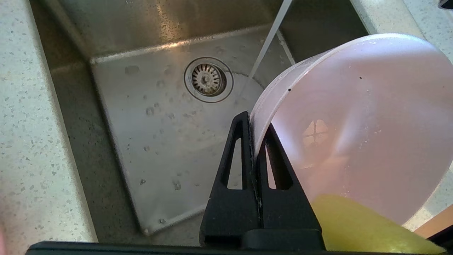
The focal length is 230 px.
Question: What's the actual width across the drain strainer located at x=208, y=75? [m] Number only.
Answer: 0.115

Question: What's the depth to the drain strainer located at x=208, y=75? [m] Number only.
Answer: 0.541

